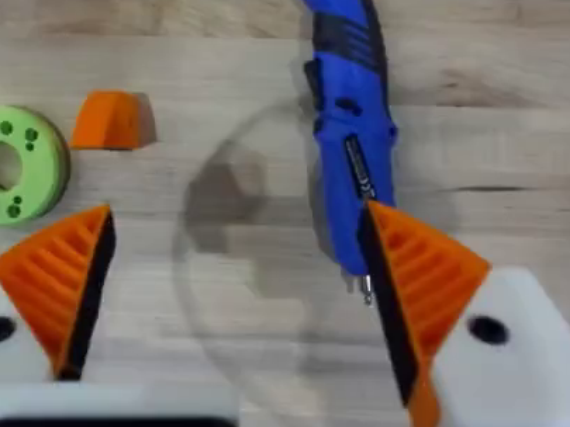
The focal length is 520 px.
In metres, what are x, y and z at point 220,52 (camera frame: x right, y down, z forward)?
(-0.048, -0.118, 0.369)

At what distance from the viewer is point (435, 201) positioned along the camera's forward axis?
390 mm

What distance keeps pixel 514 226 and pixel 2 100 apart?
1.283 ft

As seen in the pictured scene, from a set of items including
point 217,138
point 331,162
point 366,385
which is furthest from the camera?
point 366,385

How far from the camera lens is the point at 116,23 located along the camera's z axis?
1.191 feet

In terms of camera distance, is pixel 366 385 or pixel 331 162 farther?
pixel 366 385

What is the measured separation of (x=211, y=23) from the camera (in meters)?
0.367

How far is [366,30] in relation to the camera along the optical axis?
33.9 centimetres

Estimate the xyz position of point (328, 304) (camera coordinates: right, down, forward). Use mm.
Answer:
(32, 68, 395)

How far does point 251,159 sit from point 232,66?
0.069m

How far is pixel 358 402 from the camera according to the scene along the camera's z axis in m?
0.405

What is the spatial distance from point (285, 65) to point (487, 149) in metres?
0.158

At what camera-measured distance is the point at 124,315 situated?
389 mm

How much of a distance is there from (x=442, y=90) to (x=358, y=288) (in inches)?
6.17

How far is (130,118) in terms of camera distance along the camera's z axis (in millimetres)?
344

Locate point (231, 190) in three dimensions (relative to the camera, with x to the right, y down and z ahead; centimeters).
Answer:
(-4.0, -1.7, 38.2)

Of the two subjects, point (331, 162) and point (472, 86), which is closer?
point (331, 162)

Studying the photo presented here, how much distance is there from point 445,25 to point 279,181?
0.530 feet

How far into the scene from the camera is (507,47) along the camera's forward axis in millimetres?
379

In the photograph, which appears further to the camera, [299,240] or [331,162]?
[299,240]

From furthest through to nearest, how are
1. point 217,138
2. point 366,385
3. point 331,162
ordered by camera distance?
point 366,385
point 217,138
point 331,162

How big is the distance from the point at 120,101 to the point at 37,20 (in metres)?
0.110

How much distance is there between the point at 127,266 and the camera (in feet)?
1.262
